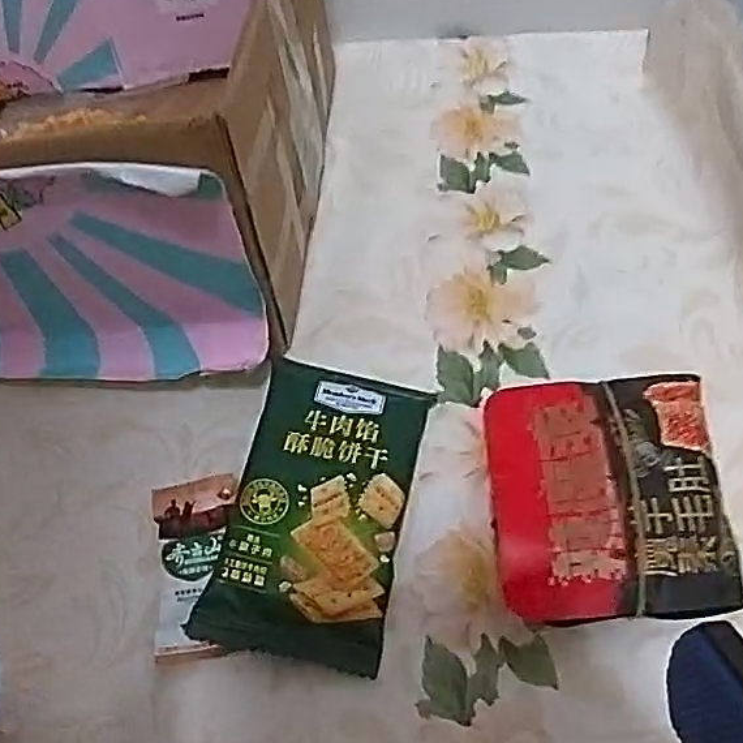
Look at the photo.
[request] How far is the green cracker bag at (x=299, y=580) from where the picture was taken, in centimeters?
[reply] 21.5cm
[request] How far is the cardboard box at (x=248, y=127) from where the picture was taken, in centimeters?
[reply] 20.8cm
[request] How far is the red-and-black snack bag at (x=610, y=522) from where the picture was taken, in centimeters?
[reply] 20.2cm
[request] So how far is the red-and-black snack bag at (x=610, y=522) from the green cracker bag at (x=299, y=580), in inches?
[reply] 3.4in
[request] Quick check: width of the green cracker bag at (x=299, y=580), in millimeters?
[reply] 46mm
